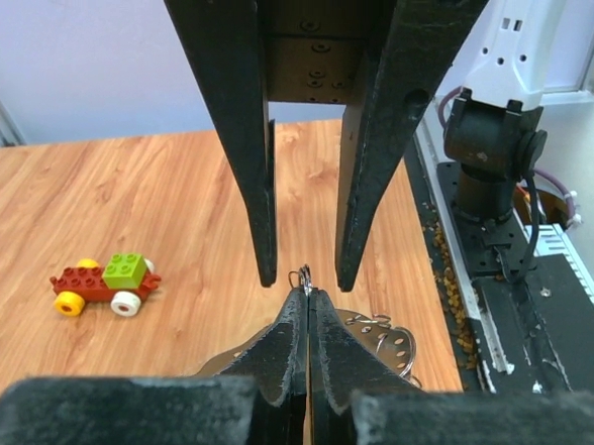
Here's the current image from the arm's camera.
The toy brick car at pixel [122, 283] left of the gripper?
Yes.

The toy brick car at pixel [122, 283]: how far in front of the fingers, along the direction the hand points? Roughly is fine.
17 cm.

